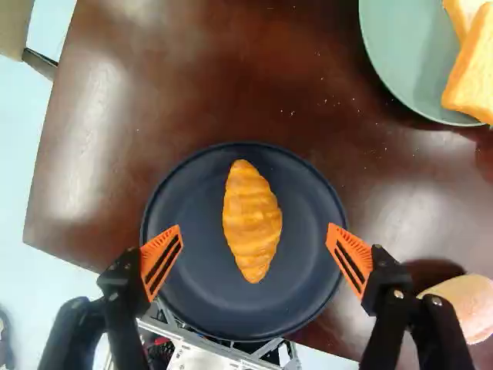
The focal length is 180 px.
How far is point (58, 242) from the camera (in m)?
0.24
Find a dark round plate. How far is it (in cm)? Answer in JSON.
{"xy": [206, 290], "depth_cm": 24.6}
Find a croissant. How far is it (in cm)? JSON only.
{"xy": [252, 216], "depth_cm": 18.4}
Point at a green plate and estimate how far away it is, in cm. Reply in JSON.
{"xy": [411, 42], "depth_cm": 20.4}
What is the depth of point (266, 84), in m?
0.22
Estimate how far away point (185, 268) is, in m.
0.24
